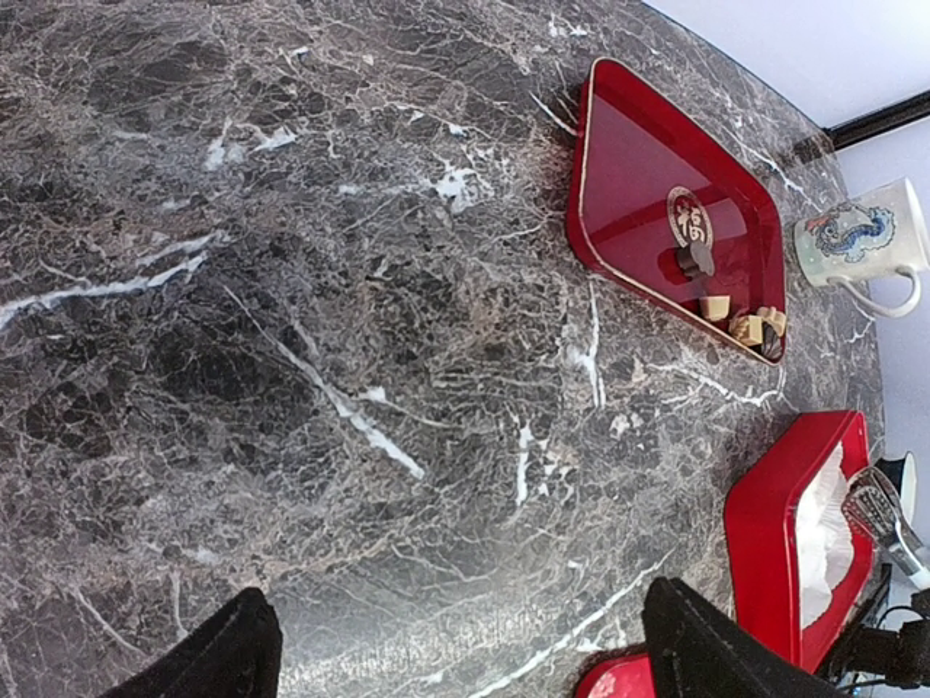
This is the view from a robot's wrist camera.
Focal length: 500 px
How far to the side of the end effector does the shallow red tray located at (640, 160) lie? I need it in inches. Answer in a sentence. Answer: The arm's lateral step to align the jaws with the shallow red tray located at (640, 160) is 5.0 in to the right.
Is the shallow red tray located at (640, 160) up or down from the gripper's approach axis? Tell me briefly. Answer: Shift up.
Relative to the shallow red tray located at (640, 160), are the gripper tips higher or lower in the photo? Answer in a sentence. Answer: In the photo, the gripper tips appear lower than the shallow red tray located at (640, 160).
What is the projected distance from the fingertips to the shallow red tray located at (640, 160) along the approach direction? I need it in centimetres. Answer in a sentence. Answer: The axial distance from the jaws to the shallow red tray located at (640, 160) is 27.8 cm.
